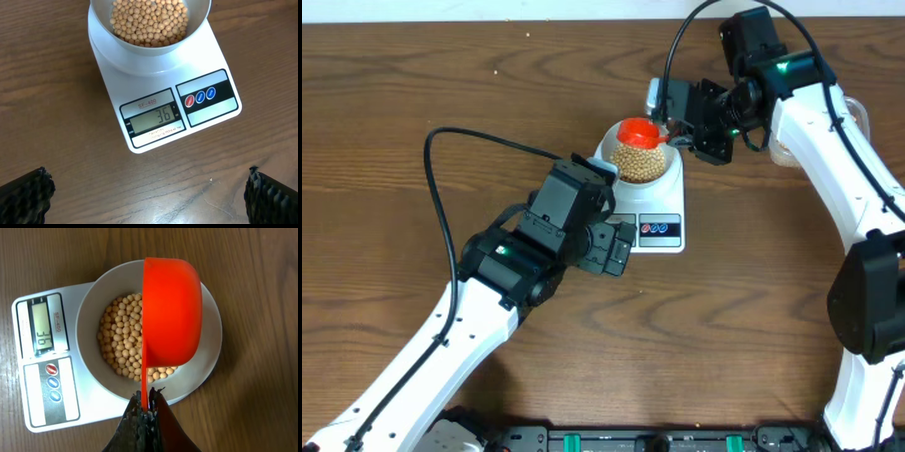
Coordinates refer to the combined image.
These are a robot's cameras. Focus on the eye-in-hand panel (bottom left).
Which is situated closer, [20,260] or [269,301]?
[20,260]

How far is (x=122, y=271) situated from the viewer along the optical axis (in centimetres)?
16.9

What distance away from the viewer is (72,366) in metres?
0.214

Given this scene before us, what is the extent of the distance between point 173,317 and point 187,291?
1.5 centimetres

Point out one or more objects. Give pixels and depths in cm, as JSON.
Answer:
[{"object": "orange-red plastic scoop", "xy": [171, 308], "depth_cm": 9.4}]

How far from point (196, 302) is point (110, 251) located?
0.631ft

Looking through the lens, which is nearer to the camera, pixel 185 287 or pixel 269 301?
pixel 185 287

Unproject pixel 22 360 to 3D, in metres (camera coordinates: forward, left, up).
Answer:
(0.216, 0.140, -0.022)

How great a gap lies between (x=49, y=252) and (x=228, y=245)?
0.763 ft

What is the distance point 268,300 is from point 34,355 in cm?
29.3

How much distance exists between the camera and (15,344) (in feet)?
0.762

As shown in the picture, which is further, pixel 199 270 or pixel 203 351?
pixel 199 270

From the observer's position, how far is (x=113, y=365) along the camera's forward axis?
18.9 cm

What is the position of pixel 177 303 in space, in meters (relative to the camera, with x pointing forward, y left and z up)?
(0.094, -0.013, 0.017)

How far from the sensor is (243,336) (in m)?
0.256

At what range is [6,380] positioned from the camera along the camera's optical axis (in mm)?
227

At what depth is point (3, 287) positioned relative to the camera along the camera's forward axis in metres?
0.238

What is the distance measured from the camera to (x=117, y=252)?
9.92 inches
